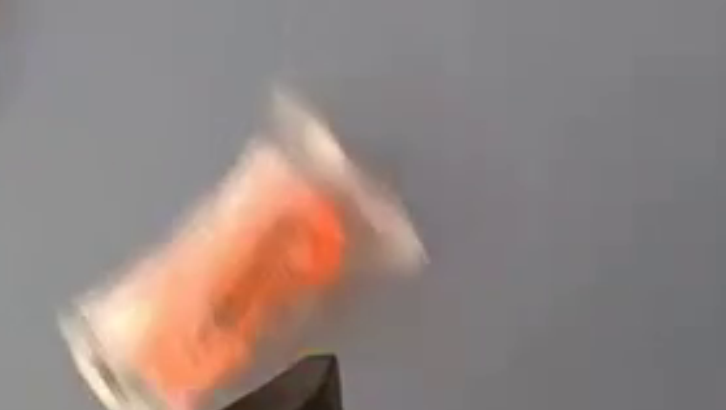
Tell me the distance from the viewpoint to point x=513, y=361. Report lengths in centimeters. 13.5
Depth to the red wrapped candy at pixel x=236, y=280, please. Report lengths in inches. 5.6
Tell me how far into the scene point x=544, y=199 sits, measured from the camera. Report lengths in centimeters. 13.4
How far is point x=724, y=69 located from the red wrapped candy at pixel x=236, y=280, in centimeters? 8.4
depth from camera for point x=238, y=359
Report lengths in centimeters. 14.8
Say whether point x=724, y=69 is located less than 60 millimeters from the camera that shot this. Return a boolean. False
